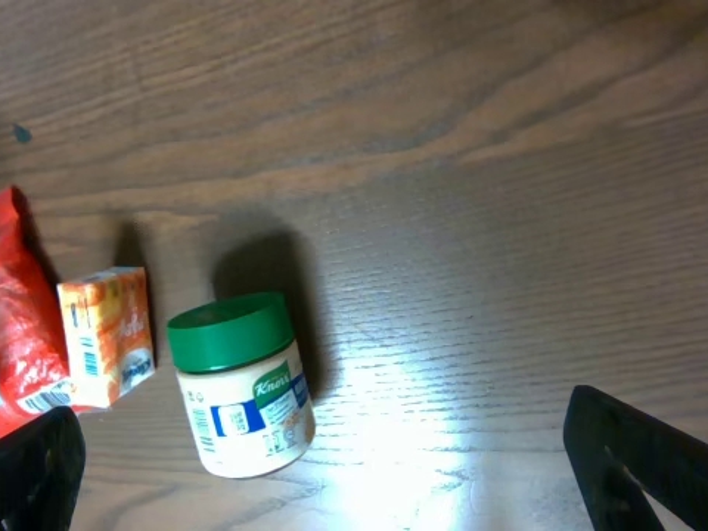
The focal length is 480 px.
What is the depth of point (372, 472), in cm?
29.2
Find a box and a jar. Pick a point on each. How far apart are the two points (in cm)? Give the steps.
Box: at (103, 300), depth ≈ 27.5 cm
Jar: at (232, 339), depth ≈ 23.1 cm
Gap in the image plane ≈ 8.3 cm
Depth gap = 27.5 − 23.1 = 4.4 cm
Straight-line distance = √(gap in the image plane² + depth gap²) = √(8.3² + 4.4²) = 9.4 cm
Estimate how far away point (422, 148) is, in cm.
24.7
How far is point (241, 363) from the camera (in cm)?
23.1
